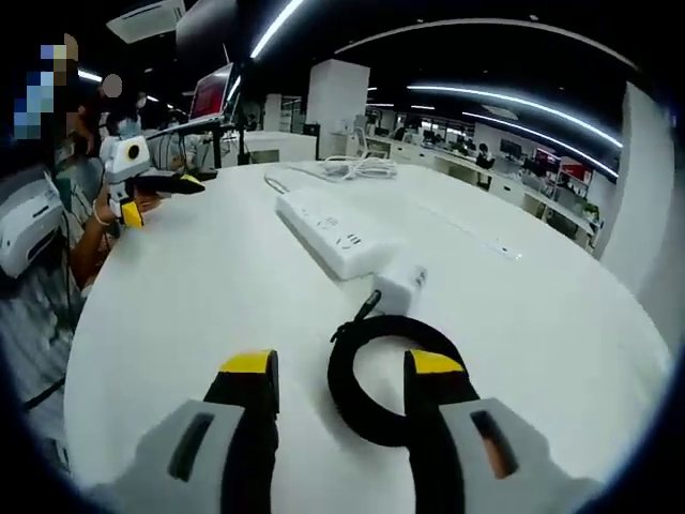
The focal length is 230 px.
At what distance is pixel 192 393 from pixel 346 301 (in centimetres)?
14.6

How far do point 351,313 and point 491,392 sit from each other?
5.30 inches

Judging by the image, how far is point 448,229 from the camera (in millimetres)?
358

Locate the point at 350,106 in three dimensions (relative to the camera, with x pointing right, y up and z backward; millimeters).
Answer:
(191, 3201, -4067)

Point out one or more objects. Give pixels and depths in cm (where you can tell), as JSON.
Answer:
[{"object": "power strip", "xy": [331, 230], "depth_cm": 24.4}, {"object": "bench", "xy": [193, 312], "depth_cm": 15.9}, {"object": "charger", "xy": [400, 287], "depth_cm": 16.4}, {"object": "black coiled cable", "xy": [392, 377]}]

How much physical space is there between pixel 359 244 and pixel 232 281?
5.08 inches

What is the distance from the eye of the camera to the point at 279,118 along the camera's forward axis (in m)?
4.716

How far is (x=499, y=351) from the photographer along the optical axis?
14.9 centimetres

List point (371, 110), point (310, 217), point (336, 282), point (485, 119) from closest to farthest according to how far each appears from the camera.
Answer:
point (336, 282)
point (310, 217)
point (485, 119)
point (371, 110)

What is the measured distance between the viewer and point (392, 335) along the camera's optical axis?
16.4 centimetres

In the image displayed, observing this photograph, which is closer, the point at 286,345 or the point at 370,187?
the point at 286,345

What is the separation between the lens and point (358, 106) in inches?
161.43

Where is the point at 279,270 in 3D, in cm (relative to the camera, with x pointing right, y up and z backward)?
(-6.2, -1.5, -22.2)

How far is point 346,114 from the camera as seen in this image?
13.520 ft

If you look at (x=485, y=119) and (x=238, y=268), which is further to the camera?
(x=485, y=119)

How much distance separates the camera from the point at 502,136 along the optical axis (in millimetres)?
3539

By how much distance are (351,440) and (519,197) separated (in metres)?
2.338

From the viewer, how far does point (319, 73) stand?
3742 mm
